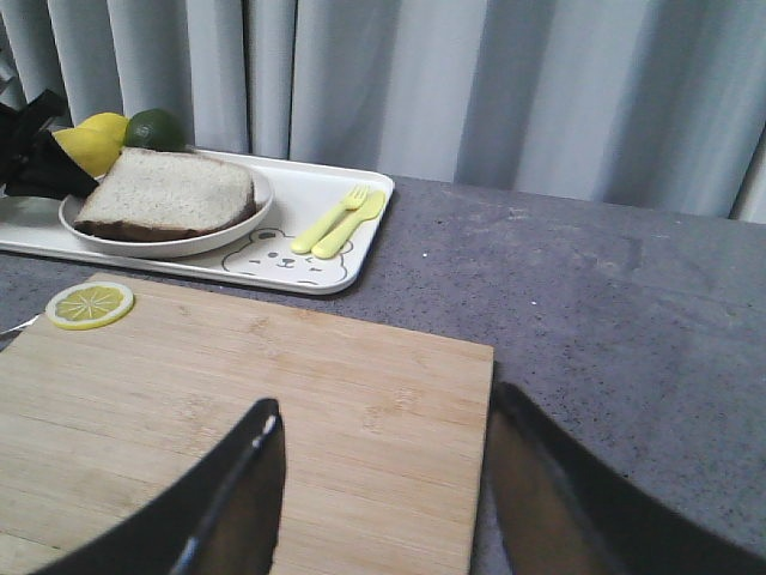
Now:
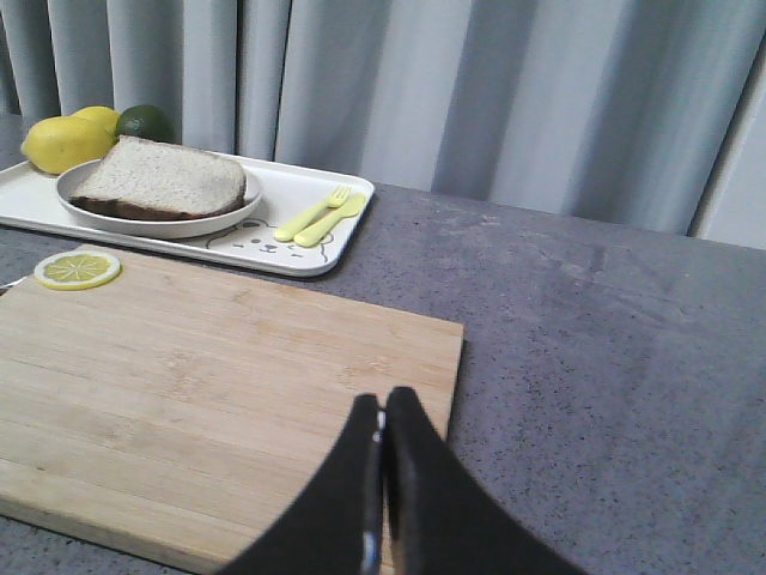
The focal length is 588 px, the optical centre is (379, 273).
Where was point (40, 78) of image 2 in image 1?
[47, 82]
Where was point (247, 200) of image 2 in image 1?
[258, 207]
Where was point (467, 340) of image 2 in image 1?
[498, 362]
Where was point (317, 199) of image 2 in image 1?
[335, 200]
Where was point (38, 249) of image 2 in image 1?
[52, 278]
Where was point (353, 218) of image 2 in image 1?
[373, 221]
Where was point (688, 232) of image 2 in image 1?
[731, 214]
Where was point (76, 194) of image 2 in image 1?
[79, 219]
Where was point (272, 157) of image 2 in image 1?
[287, 152]
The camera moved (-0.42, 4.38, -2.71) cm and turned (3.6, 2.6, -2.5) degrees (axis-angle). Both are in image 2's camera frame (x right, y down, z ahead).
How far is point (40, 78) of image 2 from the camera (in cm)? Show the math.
Same point in image 1: (47, 82)
Lens distortion: small
With the camera's turn undone = (47, 82) rotated by (-3.6, -2.6, 2.5) degrees = (26, 103)
Disparity in y = 103 - 78 = 25 px
Pixels from centre = 103 - 273 = -170 px
Depth = (focal length * move down - pixels from centre * move ahead) / disparity = (588 * 4.38 - (-170) * (-2.71)) / 25 = (2575.44 - 460.7) / 25 = 2114.74 / 25 = 84.6 cm
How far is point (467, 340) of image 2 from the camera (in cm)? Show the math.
Same point in image 1: (498, 362)
Lens distortion: small
With the camera's turn undone = (498, 362) rotated by (-3.6, -2.6, 2.5) degrees = (467, 404)
Disparity in y = 404 - 340 = 64 px
Pixels from centre = 404 - 273 = 131 px
Depth = (focal length * move down - pixels from centre * move ahead) / disparity = (588 * 4.38 - 131 * (-2.71)) / 64 = (2575.44 - (-355.01)) / 64 = 2930.45 / 64 = 45.8 cm
